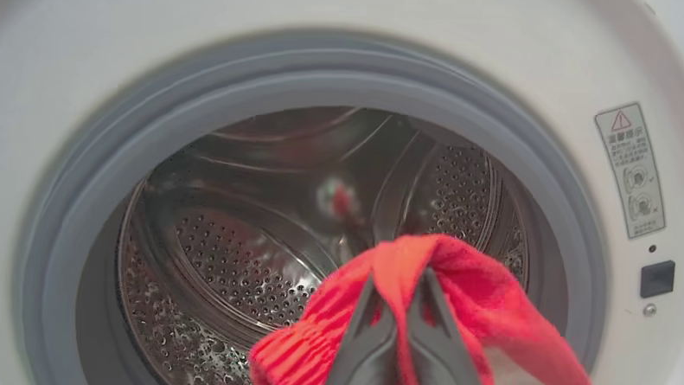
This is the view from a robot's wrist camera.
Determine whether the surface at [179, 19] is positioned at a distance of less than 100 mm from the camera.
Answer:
Nope
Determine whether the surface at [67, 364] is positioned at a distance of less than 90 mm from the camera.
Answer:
Nope
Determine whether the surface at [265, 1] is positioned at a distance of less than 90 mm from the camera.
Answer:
Nope
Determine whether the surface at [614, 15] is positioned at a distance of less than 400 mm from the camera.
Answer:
Yep
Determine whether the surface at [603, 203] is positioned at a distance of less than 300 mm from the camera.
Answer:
Yep
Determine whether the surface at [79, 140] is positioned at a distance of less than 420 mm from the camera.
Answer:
Yep
